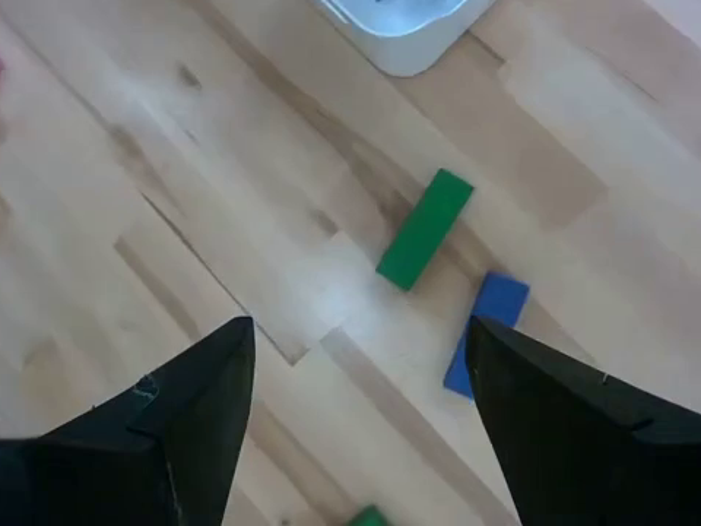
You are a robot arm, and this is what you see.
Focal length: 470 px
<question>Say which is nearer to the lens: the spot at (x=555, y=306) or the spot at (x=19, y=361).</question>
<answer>The spot at (x=555, y=306)</answer>
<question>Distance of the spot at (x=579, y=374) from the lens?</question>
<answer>~3.1 inches</answer>
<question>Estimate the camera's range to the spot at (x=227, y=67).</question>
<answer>~12.7 inches</answer>
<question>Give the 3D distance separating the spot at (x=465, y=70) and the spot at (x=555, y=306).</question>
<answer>~6.1 inches</answer>
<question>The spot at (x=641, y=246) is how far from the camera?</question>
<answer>~11.1 inches</answer>
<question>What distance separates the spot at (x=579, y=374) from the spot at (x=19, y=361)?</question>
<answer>~16.1 inches</answer>
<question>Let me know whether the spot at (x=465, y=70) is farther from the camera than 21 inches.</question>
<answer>No</answer>
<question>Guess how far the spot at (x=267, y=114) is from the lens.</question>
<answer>~12.6 inches</answer>
